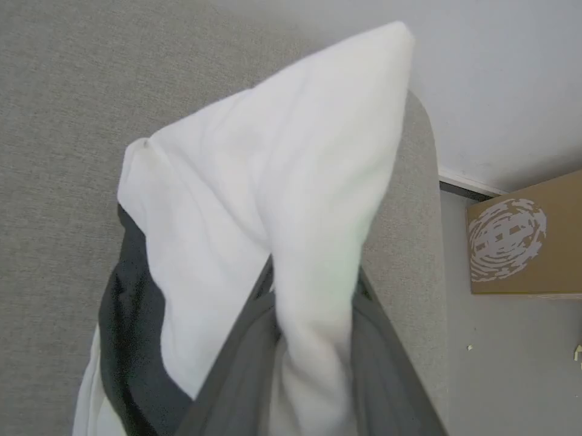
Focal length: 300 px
From the camera, how far is the spot at pixel (x=60, y=61)? [meters] Roughly is fine.
Answer:
~0.21 meters
How far is the spot at pixel (x=37, y=128) from where the picture was taken? [meters] Roughly is fine.
Answer:
~0.19 meters
Work out how far the spot at pixel (x=63, y=89) is from the camera's viewpoint. [meters] Roughly is fine.
Answer:
~0.20 meters
What is the distance between the camera and the spot at pixel (x=103, y=313)? [meters] Roughly is fine.
Answer:
~0.17 meters
How distant is the spot at pixel (x=37, y=128) from the spot at pixel (x=60, y=61)? [meters] Roughly is fine.
Answer:
~0.06 meters
